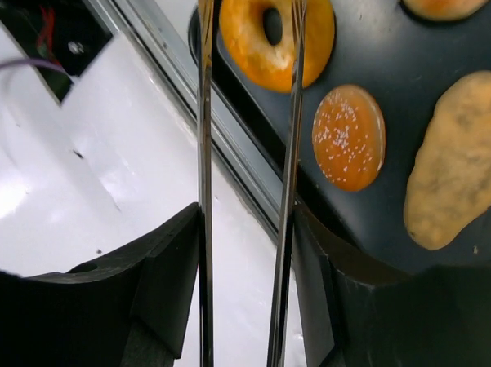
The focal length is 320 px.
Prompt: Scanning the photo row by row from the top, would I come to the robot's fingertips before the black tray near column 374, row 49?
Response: no

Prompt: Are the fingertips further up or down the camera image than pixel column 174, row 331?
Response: up

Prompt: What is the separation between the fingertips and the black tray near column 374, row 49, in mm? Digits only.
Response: 178

